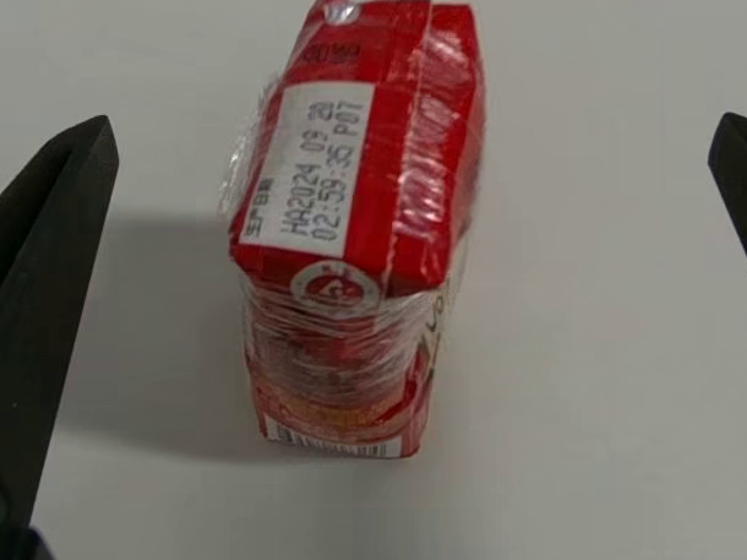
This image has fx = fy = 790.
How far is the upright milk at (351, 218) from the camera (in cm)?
10.3
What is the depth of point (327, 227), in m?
0.097
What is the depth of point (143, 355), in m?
0.176
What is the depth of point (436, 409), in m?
0.171
